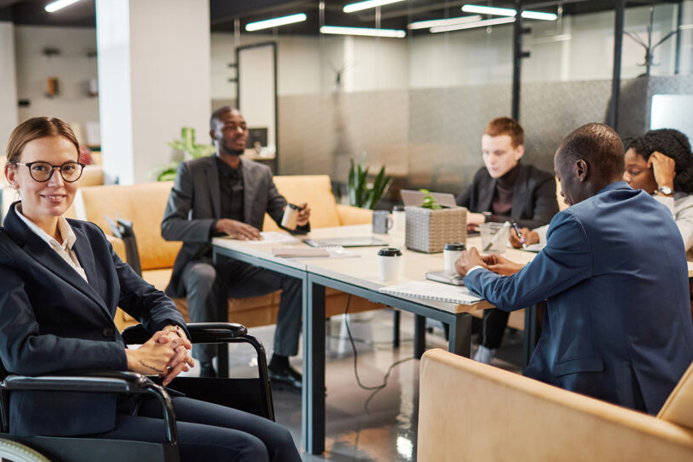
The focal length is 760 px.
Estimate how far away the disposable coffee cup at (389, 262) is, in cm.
261.2
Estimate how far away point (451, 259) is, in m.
2.67
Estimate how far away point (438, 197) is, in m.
3.52
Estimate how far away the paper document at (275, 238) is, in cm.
360.2
